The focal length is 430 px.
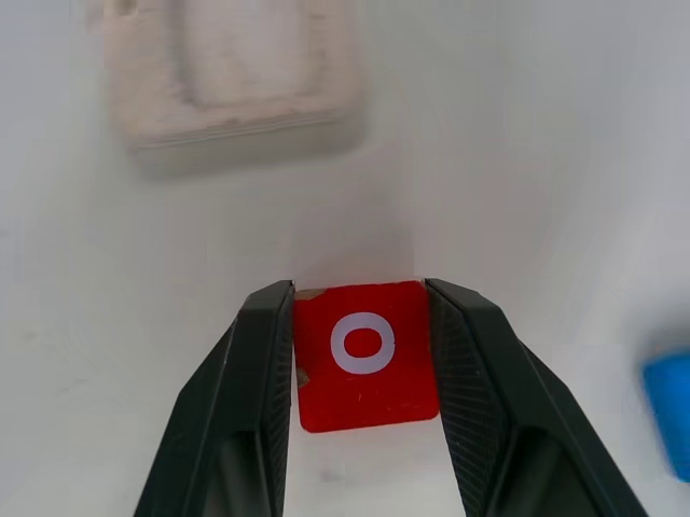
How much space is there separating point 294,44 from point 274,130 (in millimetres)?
21

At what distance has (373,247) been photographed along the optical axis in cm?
11.1

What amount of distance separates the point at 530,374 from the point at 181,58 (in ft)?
0.32

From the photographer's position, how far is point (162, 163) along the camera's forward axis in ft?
0.33

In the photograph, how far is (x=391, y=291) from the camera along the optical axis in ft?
0.32

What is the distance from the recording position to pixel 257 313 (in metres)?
0.08

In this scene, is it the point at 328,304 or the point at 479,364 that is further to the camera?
the point at 328,304

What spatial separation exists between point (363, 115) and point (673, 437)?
11.1 cm

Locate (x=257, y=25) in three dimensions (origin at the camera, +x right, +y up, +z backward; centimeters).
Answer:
(-1.9, 5.5, -10.0)

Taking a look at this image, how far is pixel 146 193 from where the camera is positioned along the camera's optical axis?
10.1cm

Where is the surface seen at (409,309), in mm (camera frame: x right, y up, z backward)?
(16, -12, -97)

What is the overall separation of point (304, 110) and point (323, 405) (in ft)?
0.23

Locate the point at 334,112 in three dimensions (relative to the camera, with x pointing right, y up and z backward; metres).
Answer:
(-0.001, 0.036, -0.104)

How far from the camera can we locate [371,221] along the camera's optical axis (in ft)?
0.36

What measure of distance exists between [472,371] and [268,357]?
0.03m

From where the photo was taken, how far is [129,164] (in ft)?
0.33

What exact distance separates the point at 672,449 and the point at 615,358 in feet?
0.08

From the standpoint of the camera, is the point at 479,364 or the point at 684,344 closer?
the point at 479,364

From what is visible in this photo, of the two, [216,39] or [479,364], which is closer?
[479,364]

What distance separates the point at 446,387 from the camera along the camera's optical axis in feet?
0.28

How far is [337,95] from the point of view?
10.4 cm
